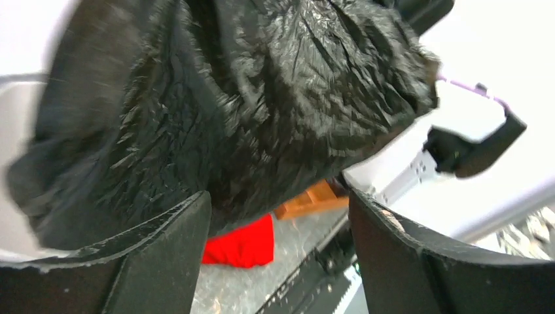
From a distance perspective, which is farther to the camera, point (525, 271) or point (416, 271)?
point (416, 271)

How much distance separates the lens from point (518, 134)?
0.396m

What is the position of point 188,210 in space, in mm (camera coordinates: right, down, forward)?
(-37, 21, 111)

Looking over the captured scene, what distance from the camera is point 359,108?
0.516 ft

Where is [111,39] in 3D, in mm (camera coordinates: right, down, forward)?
(-92, -64, 152)

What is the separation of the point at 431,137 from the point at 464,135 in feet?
0.234

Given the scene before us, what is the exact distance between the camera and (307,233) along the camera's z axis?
2.278 feet

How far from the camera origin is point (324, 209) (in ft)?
2.501

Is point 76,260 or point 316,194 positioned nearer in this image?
point 76,260

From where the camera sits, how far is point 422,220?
34.09 inches

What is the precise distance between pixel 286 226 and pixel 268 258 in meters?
0.125

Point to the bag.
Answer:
[229, 104]

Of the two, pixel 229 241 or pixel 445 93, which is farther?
pixel 229 241

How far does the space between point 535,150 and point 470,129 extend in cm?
29.4

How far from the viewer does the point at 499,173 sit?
0.650 metres

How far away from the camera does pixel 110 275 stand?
0.200ft

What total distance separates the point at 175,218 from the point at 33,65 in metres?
0.778

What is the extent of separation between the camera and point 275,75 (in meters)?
0.153
